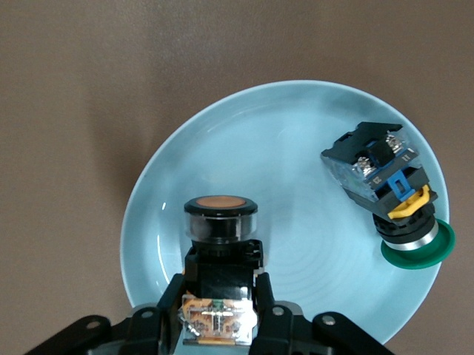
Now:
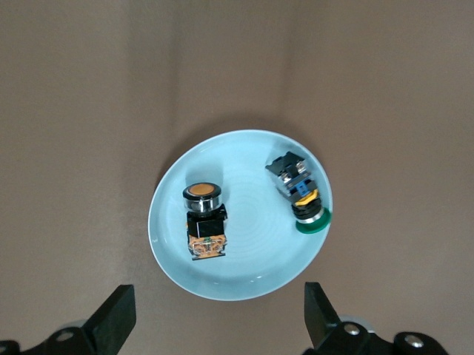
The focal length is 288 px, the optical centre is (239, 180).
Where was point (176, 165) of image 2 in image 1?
[161, 159]
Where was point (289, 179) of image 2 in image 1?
[372, 169]
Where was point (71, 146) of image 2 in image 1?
out of view
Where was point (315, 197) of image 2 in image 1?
[426, 200]
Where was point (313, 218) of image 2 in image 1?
[420, 241]
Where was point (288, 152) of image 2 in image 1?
[362, 123]
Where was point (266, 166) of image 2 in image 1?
[323, 152]
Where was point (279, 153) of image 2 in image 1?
[346, 126]
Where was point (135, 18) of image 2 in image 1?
out of view
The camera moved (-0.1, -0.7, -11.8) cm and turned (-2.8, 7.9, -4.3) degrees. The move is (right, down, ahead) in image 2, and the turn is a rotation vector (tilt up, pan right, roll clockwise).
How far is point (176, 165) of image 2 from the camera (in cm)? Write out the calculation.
In image 1: (161, 159)
Lens distortion: small
With the camera's turn undone = (161, 159) rotated by (2.8, -7.9, 4.3) degrees = (118, 136)
Shift in x = 118 − 176 = -58 px
Pixels from centre = 118 − 239 = -121 px
Depth = (focal length × move right − pixels from centre × move ahead) ÷ shift = (288 × (-0.1) − (-121) × (-11.8)) ÷ (-58) = (-28.8 − 1427.8) ÷ (-58) = -1456.6 ÷ (-58) = 25.1 cm
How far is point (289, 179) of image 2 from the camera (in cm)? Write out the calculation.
In image 1: (372, 169)
Lens distortion: small
With the camera's turn undone = (372, 169) rotated by (2.8, -7.9, 4.3) degrees = (328, 164)
Shift in x = 328 − 289 = 39 px
Pixels from centre = 328 − 239 = 89 px
Depth = (focal length × move right − pixels from centre × move ahead) ÷ shift = (288 × (-0.1) − 89 × (-11.8)) ÷ 39 = (-28.8 − (-1050.2)) ÷ 39 = 1021.4 ÷ 39 = 26.2 cm
